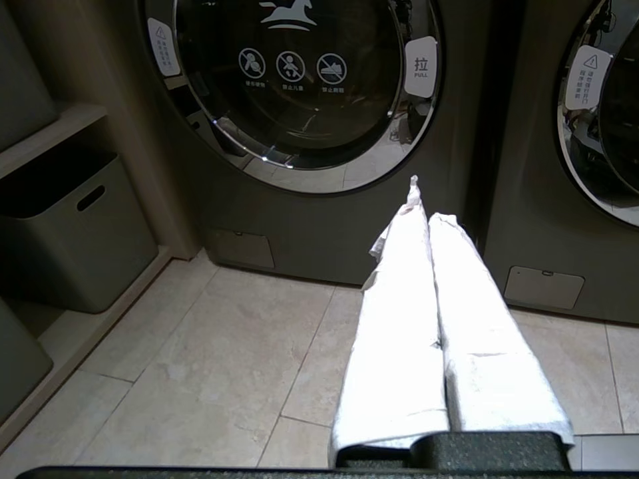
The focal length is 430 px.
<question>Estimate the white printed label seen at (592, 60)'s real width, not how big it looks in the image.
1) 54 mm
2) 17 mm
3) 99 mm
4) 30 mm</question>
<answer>1</answer>
